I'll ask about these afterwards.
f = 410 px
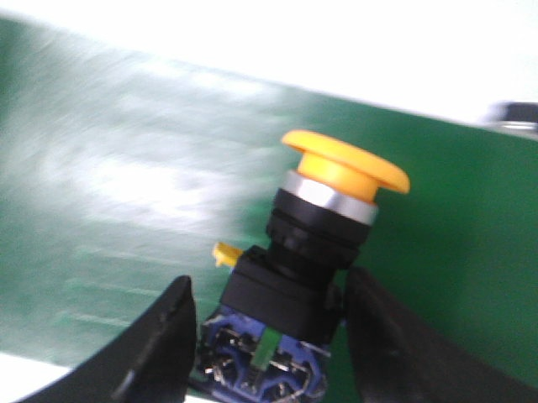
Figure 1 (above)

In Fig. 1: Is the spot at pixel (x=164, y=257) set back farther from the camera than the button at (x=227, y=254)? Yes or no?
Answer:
Yes
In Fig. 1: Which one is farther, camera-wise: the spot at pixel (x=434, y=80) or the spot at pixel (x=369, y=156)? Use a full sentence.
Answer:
Ranking the spot at pixel (x=434, y=80) and the spot at pixel (x=369, y=156) by depth, the farther comes out as the spot at pixel (x=434, y=80).
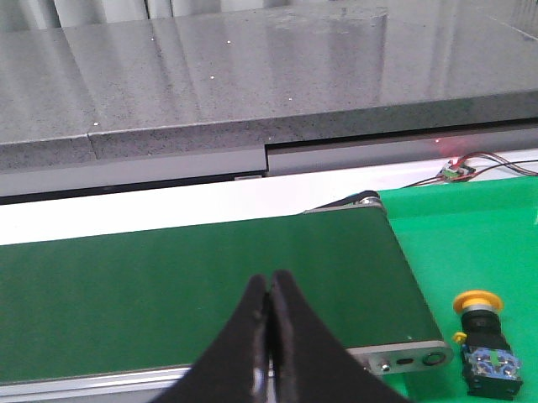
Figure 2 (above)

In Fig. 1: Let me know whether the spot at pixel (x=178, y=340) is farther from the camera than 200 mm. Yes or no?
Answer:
No
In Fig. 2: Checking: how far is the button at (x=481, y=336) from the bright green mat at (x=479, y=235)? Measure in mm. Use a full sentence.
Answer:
Measured in 3D, the distance from the button at (x=481, y=336) to the bright green mat at (x=479, y=235) is 156 mm.
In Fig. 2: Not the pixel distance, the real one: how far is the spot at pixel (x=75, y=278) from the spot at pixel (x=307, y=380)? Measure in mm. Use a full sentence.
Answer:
A string stretched from the spot at pixel (x=75, y=278) to the spot at pixel (x=307, y=380) would measure 344 mm.
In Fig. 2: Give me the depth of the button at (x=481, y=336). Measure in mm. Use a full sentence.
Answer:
Measured from the camera, the button at (x=481, y=336) is 327 mm away.
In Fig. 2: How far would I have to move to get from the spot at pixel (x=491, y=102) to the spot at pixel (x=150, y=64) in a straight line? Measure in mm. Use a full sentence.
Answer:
The estimated distance from the spot at pixel (x=150, y=64) to the spot at pixel (x=491, y=102) is 542 mm.
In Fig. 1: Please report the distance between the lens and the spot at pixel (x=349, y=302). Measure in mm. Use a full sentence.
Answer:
Seen from the camera, the spot at pixel (x=349, y=302) lies at a depth of 107 mm.
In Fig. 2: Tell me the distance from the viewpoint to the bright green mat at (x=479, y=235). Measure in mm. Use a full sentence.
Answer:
The bright green mat at (x=479, y=235) has a depth from the camera of 454 mm.
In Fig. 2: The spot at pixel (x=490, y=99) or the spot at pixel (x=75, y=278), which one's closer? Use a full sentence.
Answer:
The spot at pixel (x=75, y=278) and the spot at pixel (x=490, y=99) differ in depth, and the closer of them is the spot at pixel (x=75, y=278).
